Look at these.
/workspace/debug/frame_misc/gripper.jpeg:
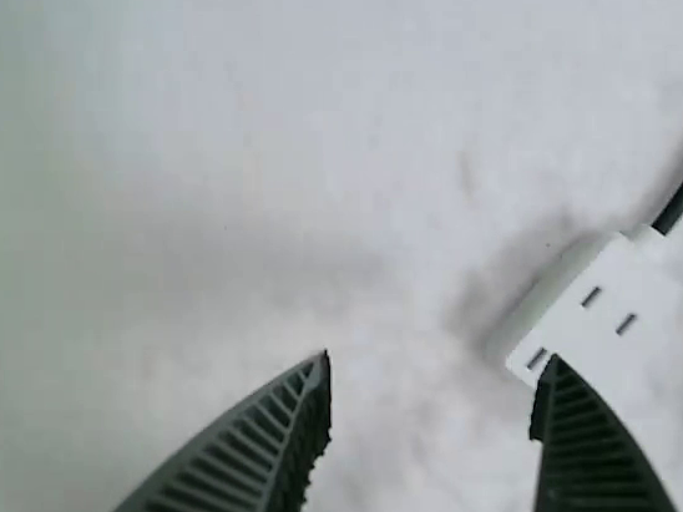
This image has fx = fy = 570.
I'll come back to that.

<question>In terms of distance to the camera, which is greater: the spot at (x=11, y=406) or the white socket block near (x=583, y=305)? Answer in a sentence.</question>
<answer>Between the spot at (x=11, y=406) and the white socket block near (x=583, y=305), the one lying at greater depth is the spot at (x=11, y=406).</answer>
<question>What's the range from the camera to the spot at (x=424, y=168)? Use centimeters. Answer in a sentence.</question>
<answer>Looking through the camera, the spot at (x=424, y=168) is about 15.0 cm away.</answer>
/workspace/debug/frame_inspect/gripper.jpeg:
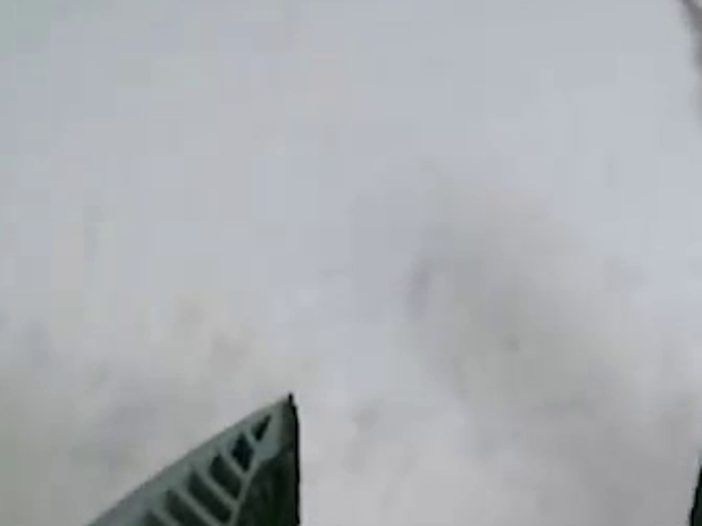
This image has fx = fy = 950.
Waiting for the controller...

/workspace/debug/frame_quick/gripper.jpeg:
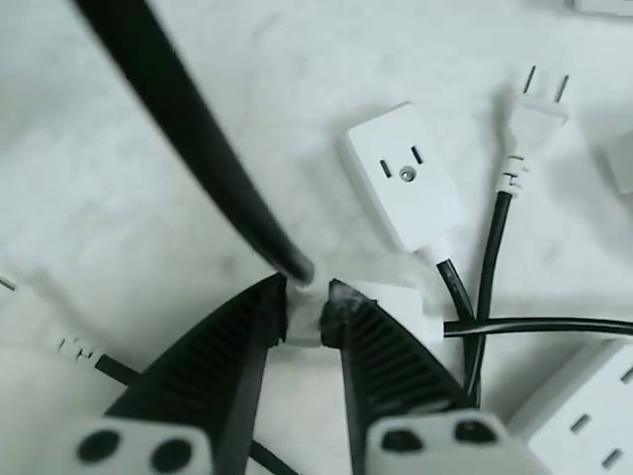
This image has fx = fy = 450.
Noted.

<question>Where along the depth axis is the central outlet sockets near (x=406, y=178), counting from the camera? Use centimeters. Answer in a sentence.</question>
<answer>From the lens, the central outlet sockets near (x=406, y=178) is about 16.3 cm away.</answer>
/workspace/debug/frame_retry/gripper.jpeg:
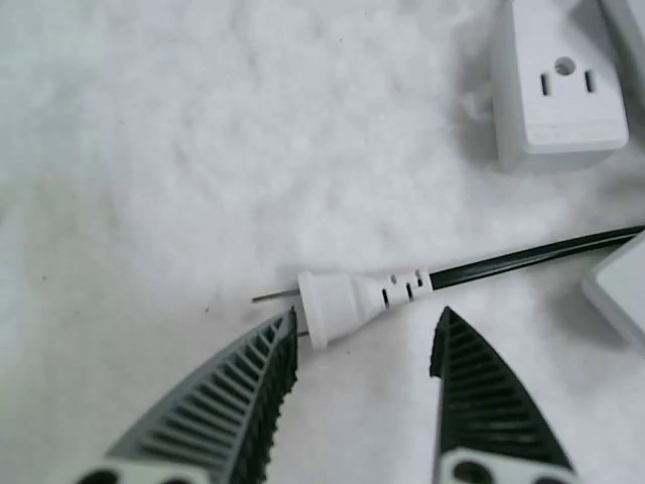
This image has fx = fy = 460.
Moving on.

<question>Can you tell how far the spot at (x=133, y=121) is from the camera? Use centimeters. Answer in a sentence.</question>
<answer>The depth of the spot at (x=133, y=121) is 14.1 cm.</answer>
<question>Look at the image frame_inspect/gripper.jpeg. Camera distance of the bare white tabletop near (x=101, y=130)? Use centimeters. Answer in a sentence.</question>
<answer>The z-distance from the camera to the bare white tabletop near (x=101, y=130) is 26.2 cm.</answer>
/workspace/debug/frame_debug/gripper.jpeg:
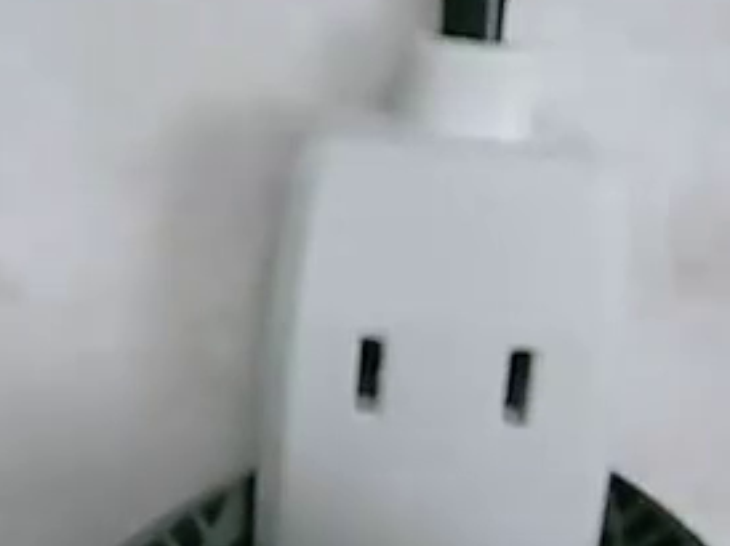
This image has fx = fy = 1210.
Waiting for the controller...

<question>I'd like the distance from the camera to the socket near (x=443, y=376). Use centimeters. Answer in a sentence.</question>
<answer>Measured from the camera, the socket near (x=443, y=376) is 10.1 cm away.</answer>
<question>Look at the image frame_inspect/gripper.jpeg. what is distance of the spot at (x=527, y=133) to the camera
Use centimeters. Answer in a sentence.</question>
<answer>Relative to the camera, the spot at (x=527, y=133) sits at a depth of 27.4 cm.</answer>
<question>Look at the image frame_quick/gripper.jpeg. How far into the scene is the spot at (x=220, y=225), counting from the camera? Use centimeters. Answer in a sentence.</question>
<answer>The distance from the camera to the spot at (x=220, y=225) is 17.9 cm.</answer>
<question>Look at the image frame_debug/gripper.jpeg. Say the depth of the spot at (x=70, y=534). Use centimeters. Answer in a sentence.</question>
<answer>The spot at (x=70, y=534) has a depth from the camera of 11.2 cm.</answer>
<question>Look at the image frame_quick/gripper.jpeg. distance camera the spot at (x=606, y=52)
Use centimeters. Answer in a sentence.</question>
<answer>Seen from the camera, the spot at (x=606, y=52) lies at a depth of 18.8 cm.</answer>
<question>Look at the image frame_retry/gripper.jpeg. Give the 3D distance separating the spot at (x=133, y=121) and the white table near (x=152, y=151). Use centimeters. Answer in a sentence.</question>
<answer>The distance separating the spot at (x=133, y=121) and the white table near (x=152, y=151) is roughly 1.2 cm.</answer>
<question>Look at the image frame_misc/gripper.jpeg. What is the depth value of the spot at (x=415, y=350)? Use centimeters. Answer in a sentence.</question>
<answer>The camera is separated from the spot at (x=415, y=350) by 16.0 cm.</answer>
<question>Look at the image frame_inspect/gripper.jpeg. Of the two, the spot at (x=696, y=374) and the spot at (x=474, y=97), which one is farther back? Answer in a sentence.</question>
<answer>Comparing how far the spot at (x=696, y=374) and the spot at (x=474, y=97) are from the camera, the farther is the spot at (x=474, y=97).</answer>
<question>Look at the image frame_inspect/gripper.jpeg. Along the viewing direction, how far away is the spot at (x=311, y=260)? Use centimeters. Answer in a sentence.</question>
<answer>The spot at (x=311, y=260) lies at roughly 24.8 cm from the camera.</answer>
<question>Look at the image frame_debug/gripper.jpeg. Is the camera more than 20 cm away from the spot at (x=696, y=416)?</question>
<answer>no</answer>
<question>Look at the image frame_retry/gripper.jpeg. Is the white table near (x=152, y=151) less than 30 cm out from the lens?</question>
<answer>yes</answer>
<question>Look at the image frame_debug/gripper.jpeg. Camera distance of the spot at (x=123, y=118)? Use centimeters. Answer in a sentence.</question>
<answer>The distance between the lens and the spot at (x=123, y=118) is 9.6 cm.</answer>
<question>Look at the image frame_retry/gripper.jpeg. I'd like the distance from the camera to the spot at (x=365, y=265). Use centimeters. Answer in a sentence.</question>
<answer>The distance between the lens and the spot at (x=365, y=265) is 12.9 cm.</answer>
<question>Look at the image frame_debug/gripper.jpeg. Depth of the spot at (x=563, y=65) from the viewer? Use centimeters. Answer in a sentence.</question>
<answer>The camera sees the spot at (x=563, y=65) at a depth of 9.5 cm.</answer>
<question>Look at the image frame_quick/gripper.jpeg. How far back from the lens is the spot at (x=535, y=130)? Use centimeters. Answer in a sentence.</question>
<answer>The range from the camera to the spot at (x=535, y=130) is 18.2 cm.</answer>
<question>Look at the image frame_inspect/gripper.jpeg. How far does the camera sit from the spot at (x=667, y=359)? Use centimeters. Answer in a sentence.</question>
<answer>The spot at (x=667, y=359) appears at a camera distance of 24.3 cm.</answer>
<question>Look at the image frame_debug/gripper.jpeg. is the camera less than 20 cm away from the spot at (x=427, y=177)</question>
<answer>yes</answer>
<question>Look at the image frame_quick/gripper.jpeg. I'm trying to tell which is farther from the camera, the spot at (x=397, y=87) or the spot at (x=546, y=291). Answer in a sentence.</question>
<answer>Depth comparison of the spot at (x=397, y=87) and the spot at (x=546, y=291): the farther is the spot at (x=397, y=87).</answer>
